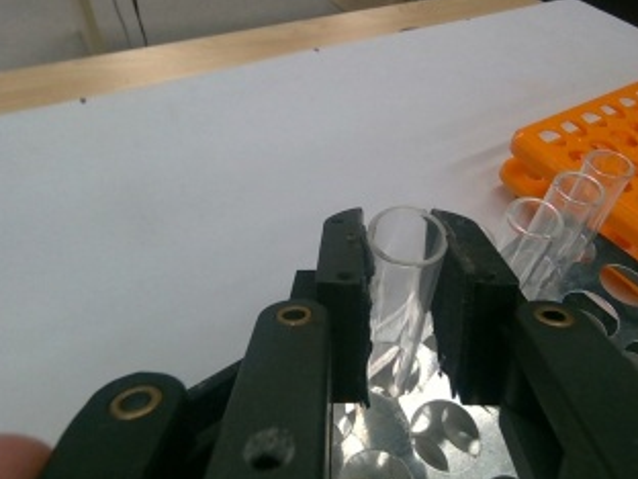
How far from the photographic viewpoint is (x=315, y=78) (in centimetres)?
37.9

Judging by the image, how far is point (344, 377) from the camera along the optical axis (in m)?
0.085

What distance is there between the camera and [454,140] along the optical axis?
0.332m

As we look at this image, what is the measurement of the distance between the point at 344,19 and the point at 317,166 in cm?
29.8

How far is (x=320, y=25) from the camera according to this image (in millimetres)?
497

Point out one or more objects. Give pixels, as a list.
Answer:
- clear glass tube (405, 265)

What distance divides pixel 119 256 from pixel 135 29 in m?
1.433

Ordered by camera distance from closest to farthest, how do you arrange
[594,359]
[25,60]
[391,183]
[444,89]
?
[594,359] < [391,183] < [444,89] < [25,60]

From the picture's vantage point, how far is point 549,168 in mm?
243

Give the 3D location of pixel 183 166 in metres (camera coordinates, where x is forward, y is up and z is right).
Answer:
(0.294, 0.047, -0.087)

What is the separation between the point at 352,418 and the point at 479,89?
365 mm

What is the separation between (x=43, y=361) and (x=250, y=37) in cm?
37.4

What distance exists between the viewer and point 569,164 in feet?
0.778

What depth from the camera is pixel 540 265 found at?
0.144 m

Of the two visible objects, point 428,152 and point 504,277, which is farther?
point 428,152

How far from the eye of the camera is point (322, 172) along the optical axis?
0.298m

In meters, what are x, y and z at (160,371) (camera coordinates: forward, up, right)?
(0.199, -0.058, -0.069)

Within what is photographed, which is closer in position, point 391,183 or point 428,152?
point 391,183
